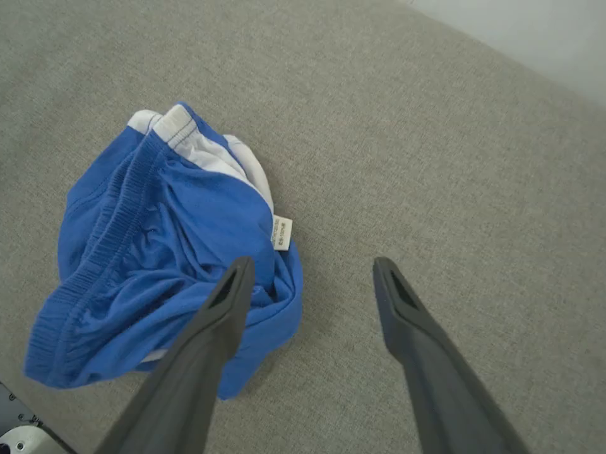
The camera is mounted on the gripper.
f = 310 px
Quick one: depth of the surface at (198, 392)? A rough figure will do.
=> 3 in
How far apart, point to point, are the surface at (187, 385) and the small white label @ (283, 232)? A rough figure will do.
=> 5 in
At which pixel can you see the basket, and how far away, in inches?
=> I don't see any basket in this image.
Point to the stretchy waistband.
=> (101, 251)
